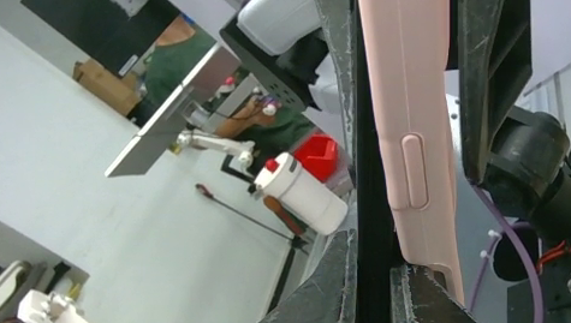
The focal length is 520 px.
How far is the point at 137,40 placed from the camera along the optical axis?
119.6cm

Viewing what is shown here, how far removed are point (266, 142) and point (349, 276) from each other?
5.441ft

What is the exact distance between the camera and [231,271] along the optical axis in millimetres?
3059

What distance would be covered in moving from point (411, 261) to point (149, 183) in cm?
302.5

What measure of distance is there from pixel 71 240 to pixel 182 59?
1.304 metres

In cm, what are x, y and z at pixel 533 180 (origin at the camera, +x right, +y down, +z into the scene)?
(21.8, 1.7, 43.2)

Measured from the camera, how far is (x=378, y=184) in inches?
4.08

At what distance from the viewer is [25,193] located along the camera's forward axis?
262.6 centimetres

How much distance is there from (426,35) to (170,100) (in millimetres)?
1162

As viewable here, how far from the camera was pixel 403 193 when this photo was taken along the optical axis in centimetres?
9.8

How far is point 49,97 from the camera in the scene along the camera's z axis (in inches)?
115.87

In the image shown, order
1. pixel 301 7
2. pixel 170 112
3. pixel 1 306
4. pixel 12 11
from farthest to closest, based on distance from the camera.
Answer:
pixel 12 11 → pixel 1 306 → pixel 170 112 → pixel 301 7

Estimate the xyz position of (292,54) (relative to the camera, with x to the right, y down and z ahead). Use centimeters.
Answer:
(0.9, -10.3, 51.7)

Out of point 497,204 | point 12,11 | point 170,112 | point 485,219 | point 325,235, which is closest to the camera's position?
point 497,204

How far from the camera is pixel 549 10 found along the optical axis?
25.86 inches

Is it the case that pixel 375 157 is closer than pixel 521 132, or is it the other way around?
pixel 375 157

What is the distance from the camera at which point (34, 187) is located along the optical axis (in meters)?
2.662

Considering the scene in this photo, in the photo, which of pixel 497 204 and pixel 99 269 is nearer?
pixel 497 204

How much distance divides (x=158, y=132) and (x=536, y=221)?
947 millimetres

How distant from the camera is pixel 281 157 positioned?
0.969 m

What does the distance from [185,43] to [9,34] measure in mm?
1694

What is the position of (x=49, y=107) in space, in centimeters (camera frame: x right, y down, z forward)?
(-117.4, -27.1, 291.1)

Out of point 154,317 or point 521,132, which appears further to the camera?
point 154,317
